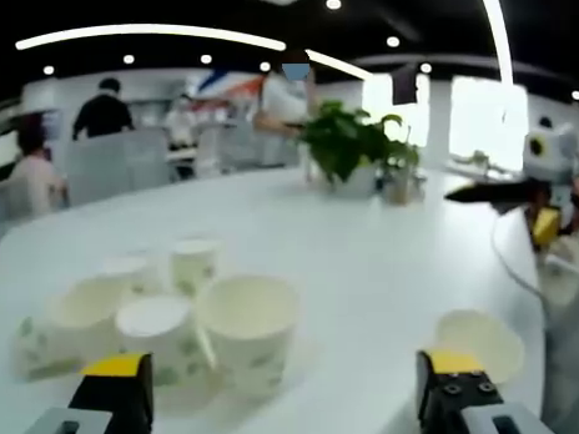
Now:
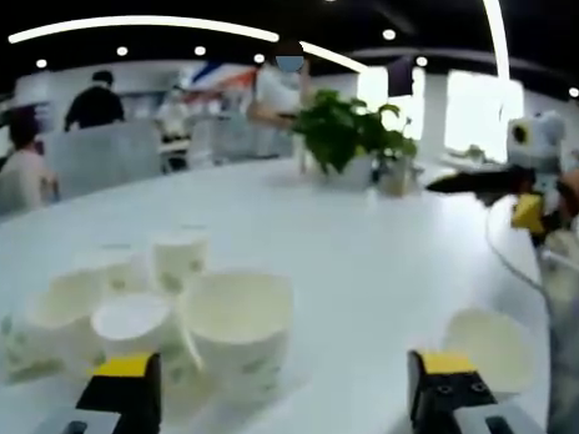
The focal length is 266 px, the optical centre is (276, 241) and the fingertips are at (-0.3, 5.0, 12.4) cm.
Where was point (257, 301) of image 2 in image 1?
[266, 303]
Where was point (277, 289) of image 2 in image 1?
[284, 293]
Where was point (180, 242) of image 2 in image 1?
[194, 250]
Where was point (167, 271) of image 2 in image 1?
[183, 277]
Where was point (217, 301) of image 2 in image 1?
[229, 303]
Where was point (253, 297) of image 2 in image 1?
[263, 300]
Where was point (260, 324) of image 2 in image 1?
[268, 324]
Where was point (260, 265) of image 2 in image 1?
[267, 271]
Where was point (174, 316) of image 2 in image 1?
[191, 316]
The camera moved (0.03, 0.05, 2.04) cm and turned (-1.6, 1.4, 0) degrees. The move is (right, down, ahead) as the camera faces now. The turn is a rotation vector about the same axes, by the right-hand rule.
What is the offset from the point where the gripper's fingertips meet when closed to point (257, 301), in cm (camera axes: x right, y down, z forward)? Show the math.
Match in image 1: (266, 303)
Lens distortion: small
With the camera's turn undone = (266, 303) rotated by (1.6, -1.4, 0) degrees = (260, 295)
Disparity in y = 295 - 301 = -6 px, too small to triangulate
Estimated depth ≈ 16.0 cm
Right of the camera = (x - centre x) × depth / focal length = (257 - 276) × 16.0 / 266 = -1.1 cm
Down from the camera = (y - centre y) × depth / focal length = (301 - 241) × 16.0 / 266 = 3.6 cm
Offset = (right, down, depth) - fingertips = (-1.1, 3.6, 16.0) - (-0.3, 5.0, 12.4) = (-0.8, -1.4, 3.6) cm
Between the fingers? no
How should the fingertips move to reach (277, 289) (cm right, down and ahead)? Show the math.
Match in image 1: (284, 293)
Lens distortion: small
With the camera's turn undone = (284, 293) rotated by (1.6, -1.4, 0) degrees = (277, 285)
Disparity in y = 285 - 289 = -4 px, too small to triangulate
Estimated depth ≈ 17.0 cm
Right of the camera = (x - centre x) × depth / focal length = (277 - 276) × 17.0 / 266 = 0.1 cm
Down from the camera = (y - centre y) × depth / focal length = (289 - 241) × 17.0 / 266 = 3.1 cm
Offset = (right, down, depth) - fingertips = (0.1, 3.1, 17.0) - (-0.3, 5.0, 12.4) = (0.4, -1.9, 4.6) cm
Between the fingers? no
